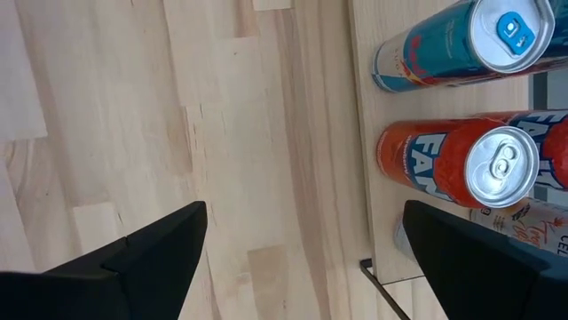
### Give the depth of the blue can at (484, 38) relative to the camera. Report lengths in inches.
6.4 inches from the camera.

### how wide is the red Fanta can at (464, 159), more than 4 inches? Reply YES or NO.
NO

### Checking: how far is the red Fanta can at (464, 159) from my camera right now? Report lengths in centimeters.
I'd say 18.6 centimeters.

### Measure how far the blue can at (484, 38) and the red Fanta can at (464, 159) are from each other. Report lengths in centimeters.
approx 7.3 centimeters

